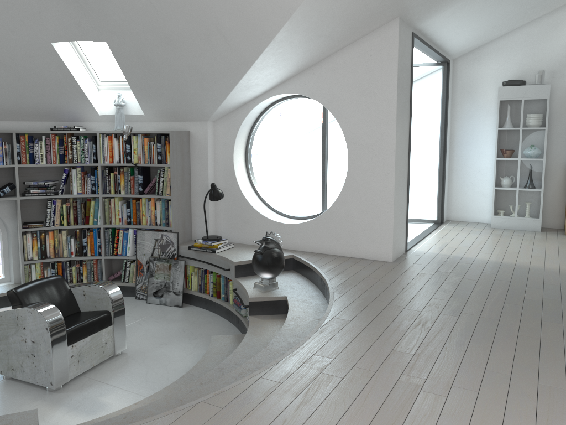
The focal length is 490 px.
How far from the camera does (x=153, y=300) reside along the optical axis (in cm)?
585

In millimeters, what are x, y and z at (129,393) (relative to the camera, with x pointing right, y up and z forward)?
(-1194, -1518, 3799)

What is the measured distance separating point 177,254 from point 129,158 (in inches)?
51.6

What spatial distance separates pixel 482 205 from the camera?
745 cm

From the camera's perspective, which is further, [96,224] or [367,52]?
[96,224]

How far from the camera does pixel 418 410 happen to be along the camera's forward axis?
231 cm

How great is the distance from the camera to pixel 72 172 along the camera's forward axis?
19.6ft

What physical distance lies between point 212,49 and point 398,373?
3274 mm

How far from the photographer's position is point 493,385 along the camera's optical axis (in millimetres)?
2547

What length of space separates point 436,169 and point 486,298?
2568cm

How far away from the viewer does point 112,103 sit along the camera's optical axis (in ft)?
19.9

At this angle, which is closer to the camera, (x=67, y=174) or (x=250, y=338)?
(x=250, y=338)

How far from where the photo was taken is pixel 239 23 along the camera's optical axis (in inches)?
163

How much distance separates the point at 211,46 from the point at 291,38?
0.75 meters

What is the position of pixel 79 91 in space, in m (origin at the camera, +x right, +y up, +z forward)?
(-2.34, 1.23, 5.64)

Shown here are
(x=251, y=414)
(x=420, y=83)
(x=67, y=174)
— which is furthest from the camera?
(x=420, y=83)

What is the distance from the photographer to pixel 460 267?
16.1ft

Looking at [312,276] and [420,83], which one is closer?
[312,276]

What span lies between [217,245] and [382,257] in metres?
1.83

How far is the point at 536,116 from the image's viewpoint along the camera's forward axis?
26185mm

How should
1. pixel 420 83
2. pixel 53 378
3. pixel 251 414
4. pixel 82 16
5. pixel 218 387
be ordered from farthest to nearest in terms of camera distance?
pixel 420 83, pixel 82 16, pixel 53 378, pixel 218 387, pixel 251 414

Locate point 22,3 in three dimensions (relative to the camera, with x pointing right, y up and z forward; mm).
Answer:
(-2378, 1769, 4470)

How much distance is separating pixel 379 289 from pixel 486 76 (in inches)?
180
